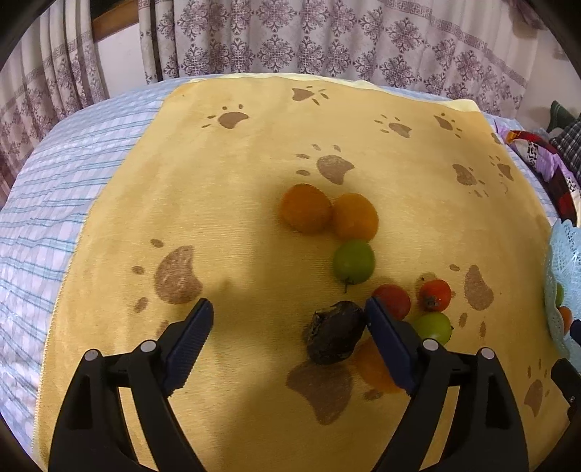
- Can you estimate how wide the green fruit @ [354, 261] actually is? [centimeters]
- 3.0 centimeters, roughly.
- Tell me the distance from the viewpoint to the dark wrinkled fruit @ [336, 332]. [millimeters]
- 106 millimeters, roughly.
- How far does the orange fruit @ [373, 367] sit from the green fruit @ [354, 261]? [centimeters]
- ~6.6 centimeters
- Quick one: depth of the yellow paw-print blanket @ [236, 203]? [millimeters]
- About 177 millimeters from the camera.
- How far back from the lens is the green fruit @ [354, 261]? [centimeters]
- It's roughly 13.6 centimeters from the lens.
